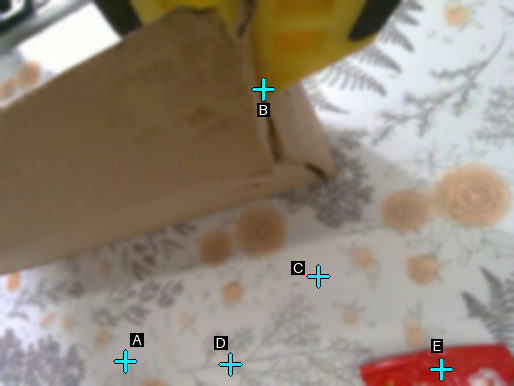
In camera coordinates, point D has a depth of 9.5 in.
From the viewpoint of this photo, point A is 10.8 in away.
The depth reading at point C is 9.0 in.
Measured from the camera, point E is 7.3 in away.
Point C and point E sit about 3.5 in from each other.
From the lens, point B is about 3.4 in away.
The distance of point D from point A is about 4.0 in.
